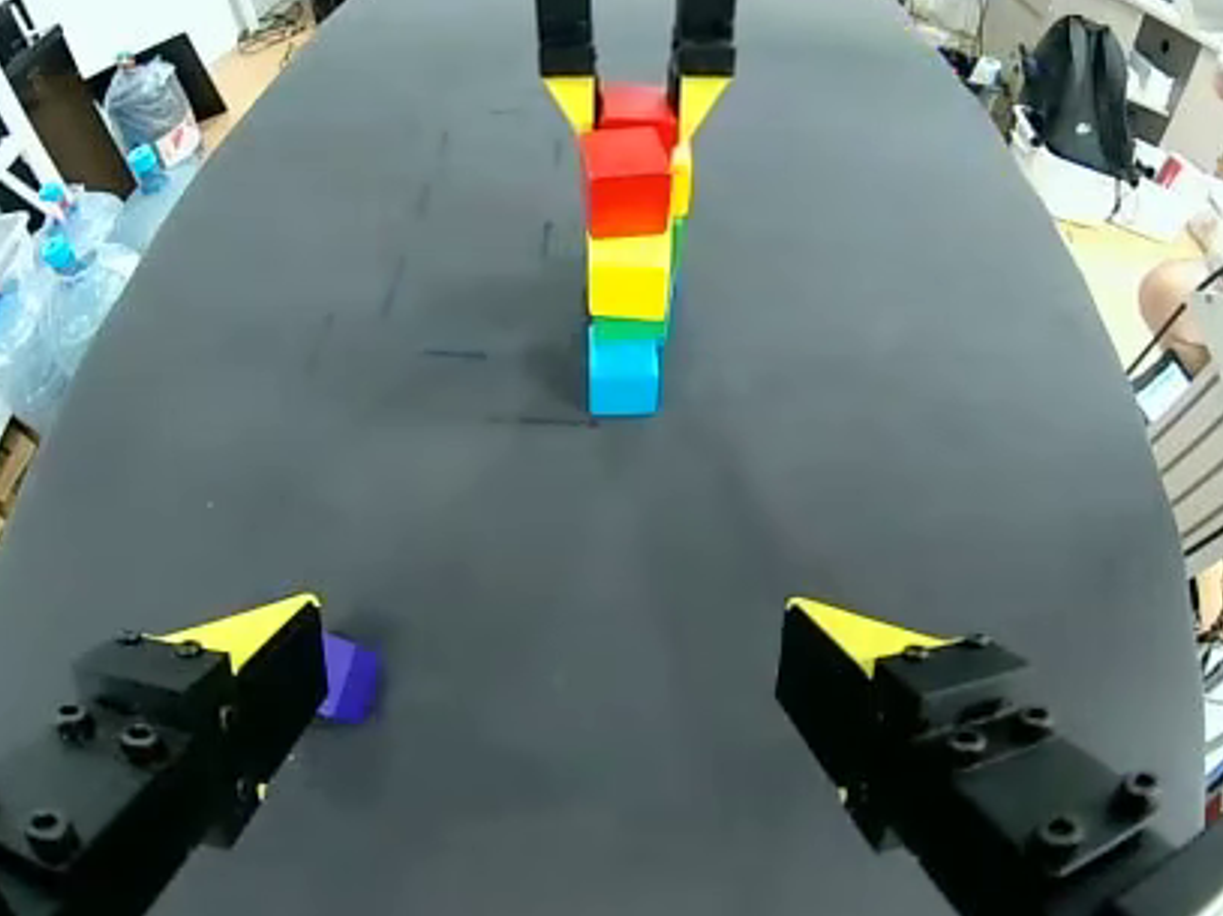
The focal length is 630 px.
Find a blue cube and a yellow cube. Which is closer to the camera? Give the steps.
Blue cube: pixel (623, 364), depth: about 27.2 cm
Yellow cube: pixel (629, 271), depth: about 23.0 cm
Depths: 23.0 < 27.2
Closer: yellow cube
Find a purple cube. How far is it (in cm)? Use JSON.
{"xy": [350, 665], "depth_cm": 20.4}
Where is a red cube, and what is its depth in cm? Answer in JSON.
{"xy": [623, 160], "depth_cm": 21.5}
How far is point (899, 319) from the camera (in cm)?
31.5
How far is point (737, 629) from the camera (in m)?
0.23
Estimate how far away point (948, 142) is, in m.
0.42
